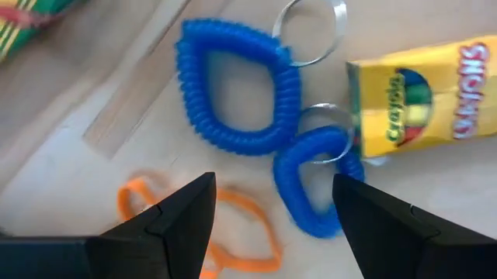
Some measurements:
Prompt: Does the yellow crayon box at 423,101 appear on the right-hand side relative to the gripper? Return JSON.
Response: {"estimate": true}

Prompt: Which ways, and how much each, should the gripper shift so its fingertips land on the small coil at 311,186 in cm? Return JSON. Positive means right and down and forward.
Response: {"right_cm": 2.1, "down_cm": 0.8, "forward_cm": 1.4}

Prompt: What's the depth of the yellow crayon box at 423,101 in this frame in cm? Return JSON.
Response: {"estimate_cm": 9.2}

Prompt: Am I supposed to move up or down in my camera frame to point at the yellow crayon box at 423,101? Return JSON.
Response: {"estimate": "up"}

